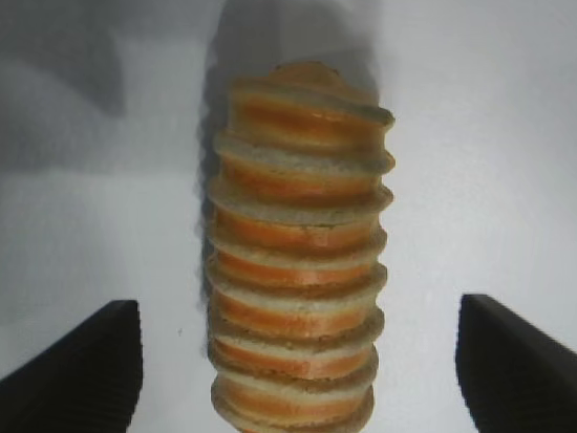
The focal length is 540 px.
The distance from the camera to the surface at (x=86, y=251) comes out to 189 mm.
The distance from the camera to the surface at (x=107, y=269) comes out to 192 mm.
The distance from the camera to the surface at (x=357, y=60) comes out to 171 mm.
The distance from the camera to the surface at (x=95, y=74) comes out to 171 mm.
